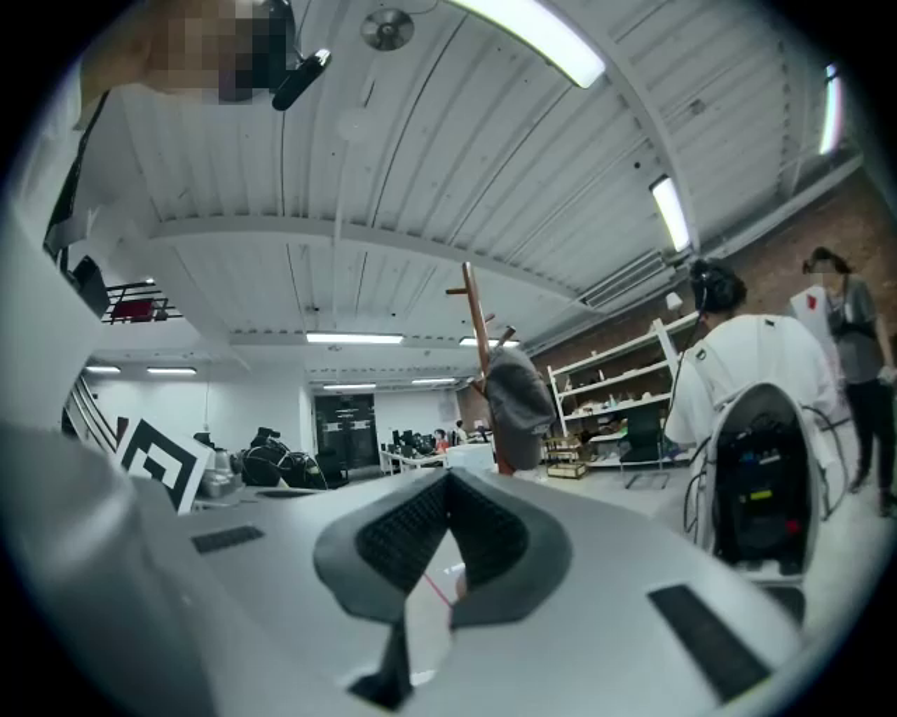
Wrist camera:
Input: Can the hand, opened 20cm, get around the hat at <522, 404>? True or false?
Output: True.
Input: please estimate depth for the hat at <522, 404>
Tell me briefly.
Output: From the viewpoint of this photo, the hat at <522, 404> is 0.404m away.
